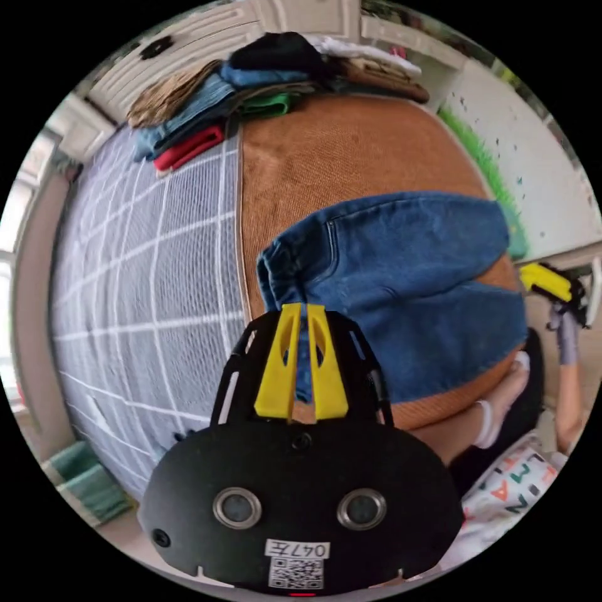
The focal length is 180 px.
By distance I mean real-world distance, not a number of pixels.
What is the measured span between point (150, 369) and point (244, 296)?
0.396 metres

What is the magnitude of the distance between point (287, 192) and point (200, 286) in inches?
12.71

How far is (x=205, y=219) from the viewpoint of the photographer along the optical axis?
408mm

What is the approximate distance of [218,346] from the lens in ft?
1.260

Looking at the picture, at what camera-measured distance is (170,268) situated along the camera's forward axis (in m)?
0.403

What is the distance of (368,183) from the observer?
380mm

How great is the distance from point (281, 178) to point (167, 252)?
1.267 ft

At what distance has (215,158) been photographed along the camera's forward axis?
0.412 meters

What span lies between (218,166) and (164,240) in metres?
0.286

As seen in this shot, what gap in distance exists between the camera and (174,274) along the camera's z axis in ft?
1.314

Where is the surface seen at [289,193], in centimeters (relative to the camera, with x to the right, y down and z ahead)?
(-3.4, -28.8, 39.4)

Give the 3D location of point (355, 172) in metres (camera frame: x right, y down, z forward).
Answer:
(0.142, -0.363, 0.383)

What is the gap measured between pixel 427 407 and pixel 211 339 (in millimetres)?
574

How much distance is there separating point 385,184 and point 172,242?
0.620 metres

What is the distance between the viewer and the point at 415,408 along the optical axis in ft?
1.120

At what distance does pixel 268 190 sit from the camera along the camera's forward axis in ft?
1.308

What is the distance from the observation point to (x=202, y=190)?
416 mm

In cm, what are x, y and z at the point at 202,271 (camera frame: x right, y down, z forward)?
(-25.1, -8.7, 39.4)
